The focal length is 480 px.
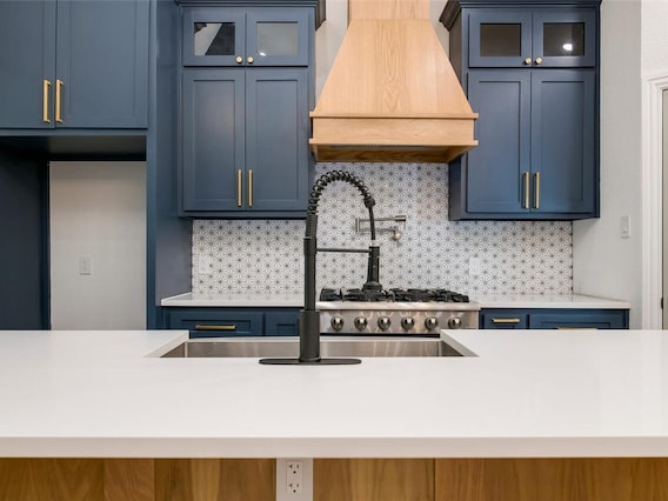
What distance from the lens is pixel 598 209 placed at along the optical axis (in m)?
2.95

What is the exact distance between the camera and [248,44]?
115 inches

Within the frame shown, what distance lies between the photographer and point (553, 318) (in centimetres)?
266

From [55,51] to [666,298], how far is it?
11.5 ft

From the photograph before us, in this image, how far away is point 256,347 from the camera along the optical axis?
5.16 feet

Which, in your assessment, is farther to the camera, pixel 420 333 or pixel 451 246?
pixel 451 246

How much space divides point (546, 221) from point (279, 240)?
1.83m

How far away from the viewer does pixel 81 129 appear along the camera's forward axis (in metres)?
2.60

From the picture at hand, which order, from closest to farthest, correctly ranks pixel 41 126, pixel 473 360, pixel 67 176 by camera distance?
1. pixel 473 360
2. pixel 41 126
3. pixel 67 176

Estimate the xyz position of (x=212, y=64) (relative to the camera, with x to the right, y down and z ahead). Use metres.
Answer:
(-0.74, -1.13, 2.92)

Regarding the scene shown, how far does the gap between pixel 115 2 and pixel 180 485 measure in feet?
8.43

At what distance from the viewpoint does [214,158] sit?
9.61ft

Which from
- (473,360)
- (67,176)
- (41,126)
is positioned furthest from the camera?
(67,176)

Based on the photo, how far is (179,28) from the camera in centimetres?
292

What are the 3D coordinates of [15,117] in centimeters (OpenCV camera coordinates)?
(-169, -71, 257)

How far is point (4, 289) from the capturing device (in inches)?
109

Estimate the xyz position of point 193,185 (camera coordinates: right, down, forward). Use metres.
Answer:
(-0.85, -0.40, 2.92)

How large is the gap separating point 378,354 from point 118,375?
32.8 inches

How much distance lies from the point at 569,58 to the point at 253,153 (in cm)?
202

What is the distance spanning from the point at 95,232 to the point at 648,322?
3375mm

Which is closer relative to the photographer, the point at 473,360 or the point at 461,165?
the point at 473,360

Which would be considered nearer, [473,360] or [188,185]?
[473,360]

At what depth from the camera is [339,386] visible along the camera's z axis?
93 cm
